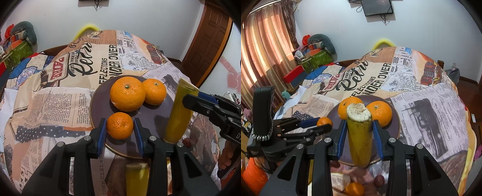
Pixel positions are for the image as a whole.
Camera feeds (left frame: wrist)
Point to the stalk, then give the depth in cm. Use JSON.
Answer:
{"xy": [177, 114], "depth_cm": 11.5}

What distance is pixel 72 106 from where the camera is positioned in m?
0.17

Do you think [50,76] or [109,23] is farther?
[109,23]

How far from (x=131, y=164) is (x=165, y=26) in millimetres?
1918

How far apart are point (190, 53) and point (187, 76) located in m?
0.57

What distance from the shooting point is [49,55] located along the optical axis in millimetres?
605

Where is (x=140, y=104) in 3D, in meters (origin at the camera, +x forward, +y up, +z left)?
(0.164, -0.013, -0.035)

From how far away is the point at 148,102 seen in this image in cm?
19.4

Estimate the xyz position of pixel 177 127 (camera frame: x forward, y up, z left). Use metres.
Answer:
(0.118, -0.047, -0.088)

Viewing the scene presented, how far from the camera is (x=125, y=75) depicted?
0.777ft

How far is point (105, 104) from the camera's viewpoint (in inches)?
7.20

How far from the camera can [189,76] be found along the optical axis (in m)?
1.71

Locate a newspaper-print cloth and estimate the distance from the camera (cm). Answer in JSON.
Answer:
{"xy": [63, 102], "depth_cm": 16.7}

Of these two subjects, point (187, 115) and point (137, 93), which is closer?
point (187, 115)

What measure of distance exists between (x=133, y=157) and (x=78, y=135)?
0.324 ft

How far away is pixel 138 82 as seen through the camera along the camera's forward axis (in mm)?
168

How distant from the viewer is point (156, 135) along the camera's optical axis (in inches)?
6.32

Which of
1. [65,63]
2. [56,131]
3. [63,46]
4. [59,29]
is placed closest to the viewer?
[56,131]

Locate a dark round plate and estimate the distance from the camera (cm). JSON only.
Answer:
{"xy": [98, 108], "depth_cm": 17.0}

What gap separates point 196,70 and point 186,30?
91.3 centimetres
